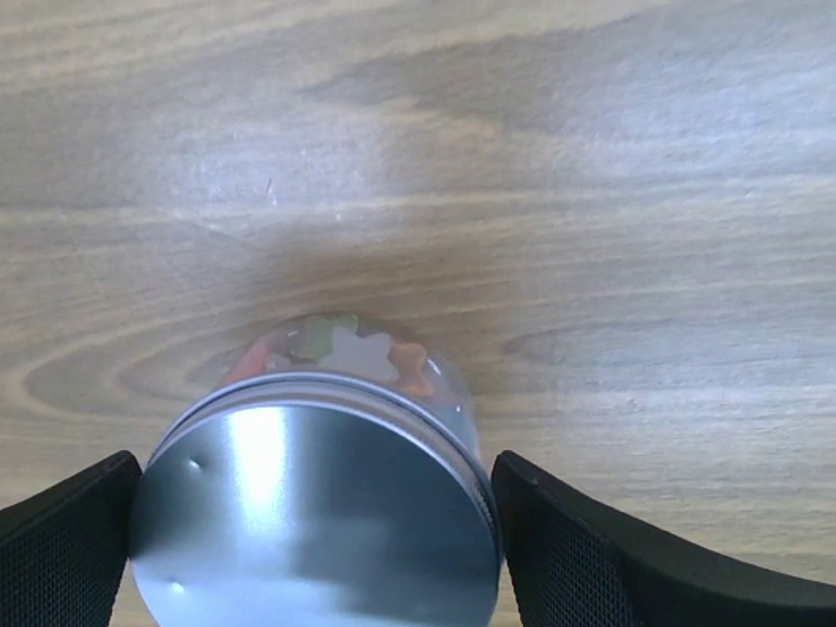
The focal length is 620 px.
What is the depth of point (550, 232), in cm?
16.6
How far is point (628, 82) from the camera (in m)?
0.15
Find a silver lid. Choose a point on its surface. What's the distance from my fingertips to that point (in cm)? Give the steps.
Where the fingertips would meet: at (312, 464), depth ~ 14.9 cm
Silver lid: at (315, 536), depth ~ 11.6 cm
Ahead = object depth - fingertip depth = 11.6 - 14.9 = -3.3 cm
Right of the fingertips ~ 0.2 cm
Down from the fingertips ~ 0.9 cm
Total distance = sqrt(ahead**2 + right**2 + down**2) = sqrt((-3.3)**2 + 0.2**2 + 0.9**2) = 3.4 cm
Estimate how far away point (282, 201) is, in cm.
17.2
